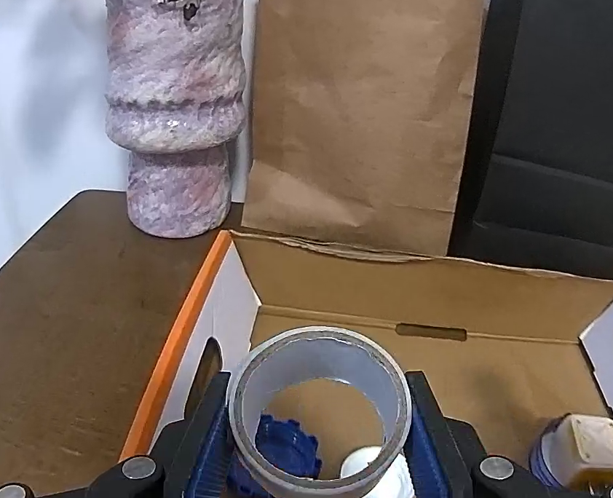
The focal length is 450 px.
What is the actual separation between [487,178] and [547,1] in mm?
160

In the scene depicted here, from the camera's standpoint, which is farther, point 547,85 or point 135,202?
point 135,202

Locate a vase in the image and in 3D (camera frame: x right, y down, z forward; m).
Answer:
(175, 110), at (-0.107, -0.114, 0.344)

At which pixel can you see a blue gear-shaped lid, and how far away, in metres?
(280, 445), 0.222 metres

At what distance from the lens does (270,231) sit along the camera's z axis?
443 mm

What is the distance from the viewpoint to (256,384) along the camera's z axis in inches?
4.45

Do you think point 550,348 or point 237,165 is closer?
point 550,348

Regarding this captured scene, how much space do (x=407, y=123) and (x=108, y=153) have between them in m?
0.349

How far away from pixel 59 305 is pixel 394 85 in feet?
1.113

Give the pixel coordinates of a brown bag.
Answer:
(364, 110)

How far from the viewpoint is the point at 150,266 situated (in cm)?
38.4

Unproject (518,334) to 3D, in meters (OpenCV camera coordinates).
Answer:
(0.174, 0.069, 0.336)

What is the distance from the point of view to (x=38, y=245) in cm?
39.6

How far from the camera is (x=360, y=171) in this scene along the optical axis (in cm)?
40.4

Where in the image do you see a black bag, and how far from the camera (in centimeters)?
[604, 117], 31.1 centimeters

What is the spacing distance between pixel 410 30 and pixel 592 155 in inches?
7.56

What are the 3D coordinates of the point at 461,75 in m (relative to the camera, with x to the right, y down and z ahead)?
(0.136, -0.155, 0.360)

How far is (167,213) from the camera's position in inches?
15.95

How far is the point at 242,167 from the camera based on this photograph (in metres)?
0.471

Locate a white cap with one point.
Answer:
(384,490)

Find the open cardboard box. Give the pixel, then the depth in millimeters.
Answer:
(437, 306), 328 millimeters

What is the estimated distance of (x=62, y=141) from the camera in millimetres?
497

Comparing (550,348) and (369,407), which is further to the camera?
(550,348)
